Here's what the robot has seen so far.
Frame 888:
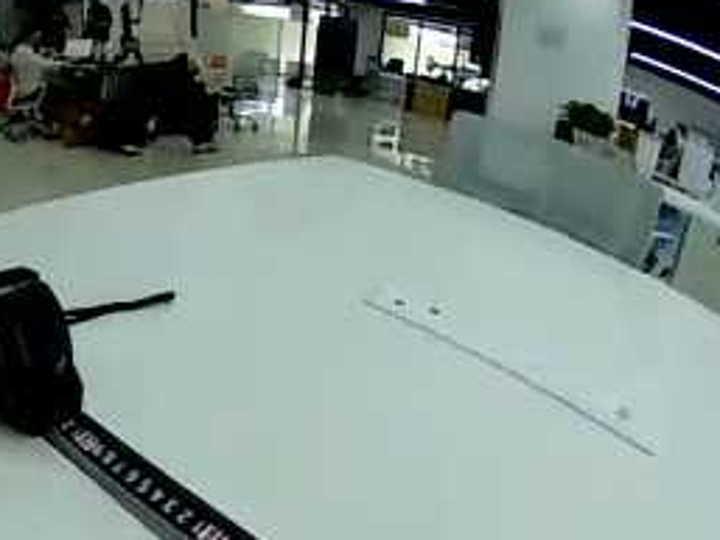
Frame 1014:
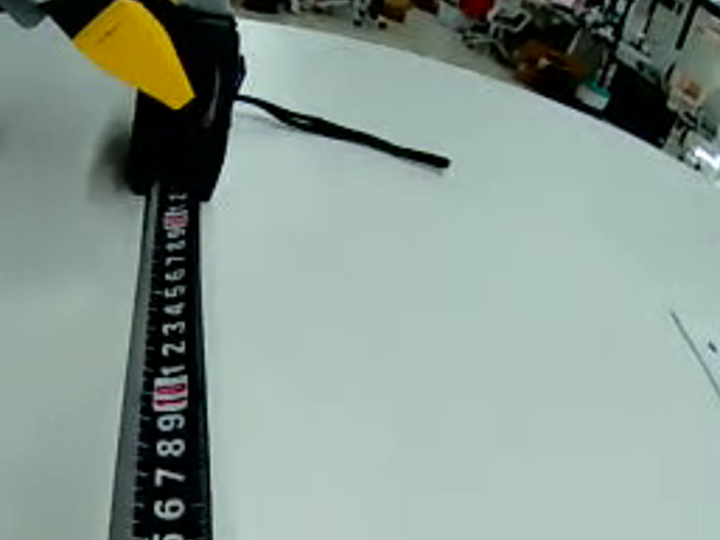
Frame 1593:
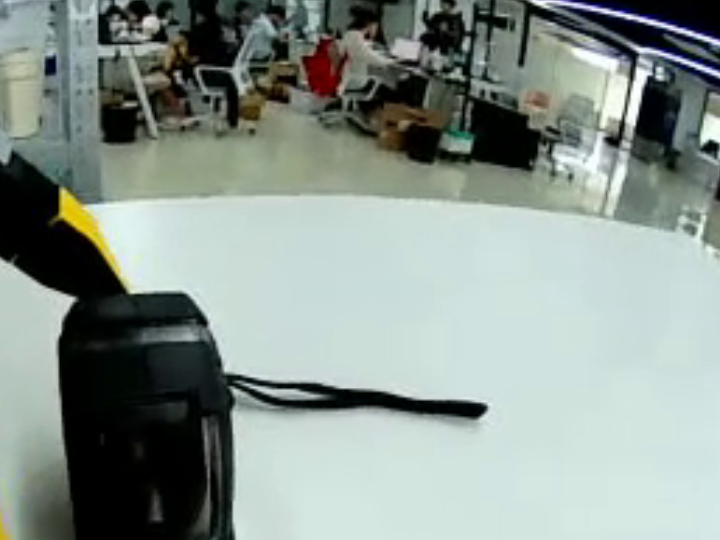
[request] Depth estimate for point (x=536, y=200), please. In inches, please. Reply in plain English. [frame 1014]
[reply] 17.0 in from the camera.
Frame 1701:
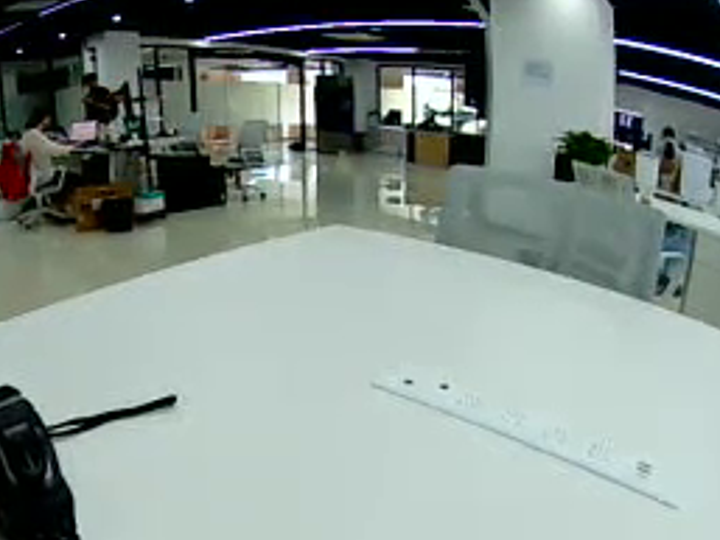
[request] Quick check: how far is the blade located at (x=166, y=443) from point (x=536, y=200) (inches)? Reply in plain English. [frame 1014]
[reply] Looks like 13.8 in.
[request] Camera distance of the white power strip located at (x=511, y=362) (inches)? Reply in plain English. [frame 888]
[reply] Around 20.3 in.
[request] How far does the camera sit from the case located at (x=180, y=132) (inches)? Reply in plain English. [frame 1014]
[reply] It's about 10.2 in away.
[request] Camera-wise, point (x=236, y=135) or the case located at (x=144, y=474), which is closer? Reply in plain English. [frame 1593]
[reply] The case located at (x=144, y=474) is nearer.
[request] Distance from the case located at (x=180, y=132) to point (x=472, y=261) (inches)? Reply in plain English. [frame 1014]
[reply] It comes to 6.4 in.
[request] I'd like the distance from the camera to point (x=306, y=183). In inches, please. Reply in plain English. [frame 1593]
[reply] Depth: 139.5 in.
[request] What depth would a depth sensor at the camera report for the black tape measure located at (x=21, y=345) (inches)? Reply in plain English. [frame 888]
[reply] Looks like 11.3 in.
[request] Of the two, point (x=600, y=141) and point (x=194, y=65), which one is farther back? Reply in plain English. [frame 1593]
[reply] It's point (x=600, y=141).
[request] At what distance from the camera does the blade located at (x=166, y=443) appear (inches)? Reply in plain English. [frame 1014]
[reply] Somewhere near 6.1 in.
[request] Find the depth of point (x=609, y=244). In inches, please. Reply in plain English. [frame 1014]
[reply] 16.7 in.
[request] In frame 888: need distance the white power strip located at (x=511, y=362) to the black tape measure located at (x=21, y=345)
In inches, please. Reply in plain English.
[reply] The distance is about 15.6 in.
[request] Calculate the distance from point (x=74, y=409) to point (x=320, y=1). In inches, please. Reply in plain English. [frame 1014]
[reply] It comes to 189.3 in.
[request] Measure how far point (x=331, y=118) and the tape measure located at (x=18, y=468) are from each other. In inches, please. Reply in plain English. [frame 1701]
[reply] 242.2 in or so.
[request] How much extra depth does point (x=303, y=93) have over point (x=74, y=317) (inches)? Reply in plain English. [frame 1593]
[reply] Point (x=303, y=93) is farther by 209.8 in.
